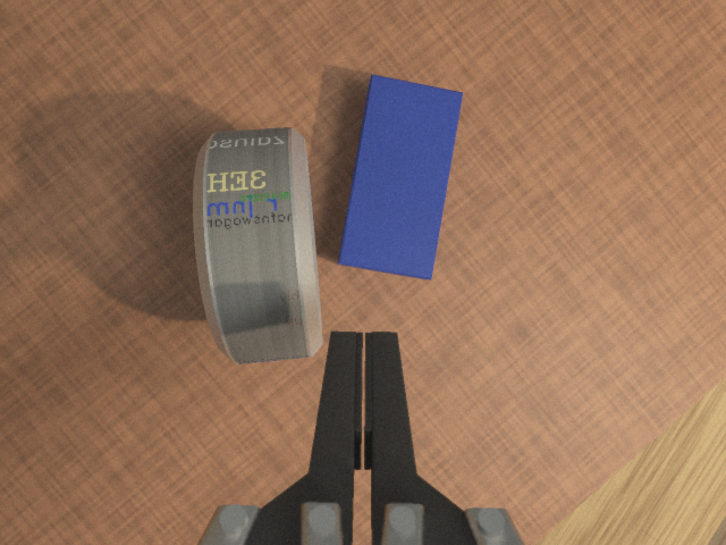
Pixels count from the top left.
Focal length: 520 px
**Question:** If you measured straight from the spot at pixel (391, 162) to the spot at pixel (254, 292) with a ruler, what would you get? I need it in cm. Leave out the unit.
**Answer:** 9

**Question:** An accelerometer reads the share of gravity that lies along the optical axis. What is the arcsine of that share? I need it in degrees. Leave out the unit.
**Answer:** 86

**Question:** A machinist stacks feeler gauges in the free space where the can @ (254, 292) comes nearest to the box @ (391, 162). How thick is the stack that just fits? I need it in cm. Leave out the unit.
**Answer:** 1

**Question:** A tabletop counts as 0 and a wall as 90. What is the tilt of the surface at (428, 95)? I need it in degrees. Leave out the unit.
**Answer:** 0

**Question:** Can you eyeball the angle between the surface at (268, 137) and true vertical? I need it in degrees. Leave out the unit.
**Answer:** 36

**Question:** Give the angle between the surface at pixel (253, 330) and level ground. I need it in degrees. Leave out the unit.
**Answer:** 42

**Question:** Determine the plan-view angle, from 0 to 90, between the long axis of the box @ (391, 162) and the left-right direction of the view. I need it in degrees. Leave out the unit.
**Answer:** 80

